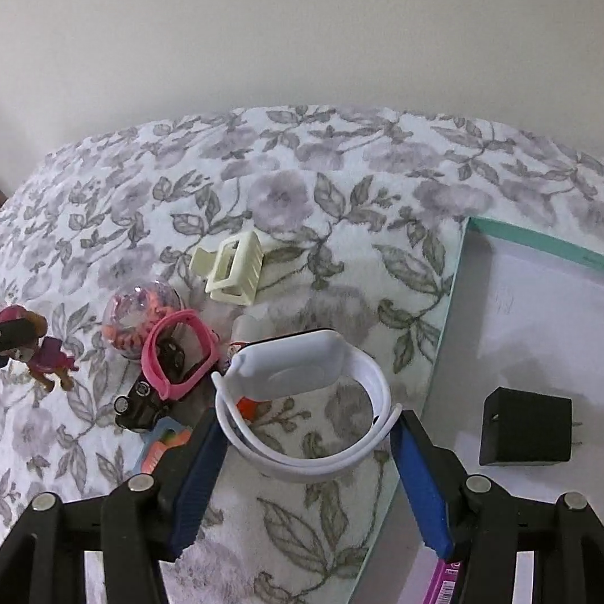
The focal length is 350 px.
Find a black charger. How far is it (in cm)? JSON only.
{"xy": [527, 426], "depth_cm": 15.4}
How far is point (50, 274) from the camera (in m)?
0.349
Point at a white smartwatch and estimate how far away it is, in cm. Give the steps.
Pixel: (294, 363)
Endpoints: (271, 339), (339, 474)
Span in pixels = sqrt((339 - 271)**2 + (474 - 339)**2) = 151 px
True span ~ 5.0 cm
Depth = focal length * true span / span in pixels = 350 * 5.0 / 151 = 11.6 cm
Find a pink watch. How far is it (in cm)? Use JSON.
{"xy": [186, 355], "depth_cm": 25.5}
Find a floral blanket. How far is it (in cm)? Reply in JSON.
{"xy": [300, 195], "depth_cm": 30.3}
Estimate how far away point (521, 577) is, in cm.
13.6
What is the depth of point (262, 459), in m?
0.100
